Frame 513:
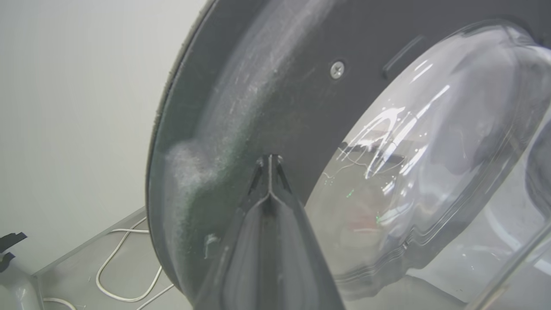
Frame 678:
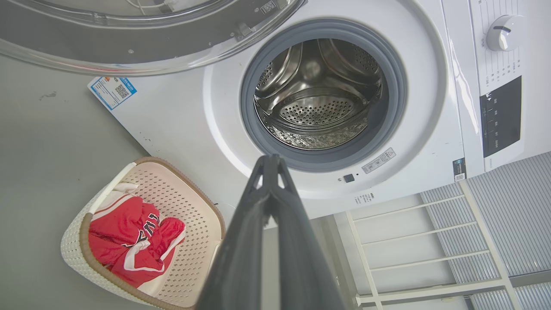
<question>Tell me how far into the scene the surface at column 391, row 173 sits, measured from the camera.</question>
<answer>50.9 cm</answer>
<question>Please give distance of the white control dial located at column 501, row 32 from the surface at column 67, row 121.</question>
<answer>85.6 cm</answer>
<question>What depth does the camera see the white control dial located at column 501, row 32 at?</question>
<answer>31.9 cm</answer>
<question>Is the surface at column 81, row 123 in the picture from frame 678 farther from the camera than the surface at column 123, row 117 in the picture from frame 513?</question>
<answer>no</answer>
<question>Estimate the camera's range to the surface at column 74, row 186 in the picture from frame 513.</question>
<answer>60.6 cm</answer>
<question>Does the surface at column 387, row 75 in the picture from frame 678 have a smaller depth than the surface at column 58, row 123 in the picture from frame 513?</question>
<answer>yes</answer>
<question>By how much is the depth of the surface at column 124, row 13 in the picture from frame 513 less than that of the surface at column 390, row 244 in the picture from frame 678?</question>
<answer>130.4 cm</answer>
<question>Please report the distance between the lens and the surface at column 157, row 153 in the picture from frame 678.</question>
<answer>57.0 cm</answer>
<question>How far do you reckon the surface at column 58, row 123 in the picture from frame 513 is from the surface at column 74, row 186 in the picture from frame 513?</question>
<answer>20.3 cm</answer>
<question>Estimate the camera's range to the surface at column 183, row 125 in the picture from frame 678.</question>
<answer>50.6 cm</answer>
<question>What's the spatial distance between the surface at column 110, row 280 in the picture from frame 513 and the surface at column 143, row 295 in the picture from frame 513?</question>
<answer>13.3 cm</answer>
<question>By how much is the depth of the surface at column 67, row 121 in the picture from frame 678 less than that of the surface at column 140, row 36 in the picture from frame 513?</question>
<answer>9.4 cm</answer>
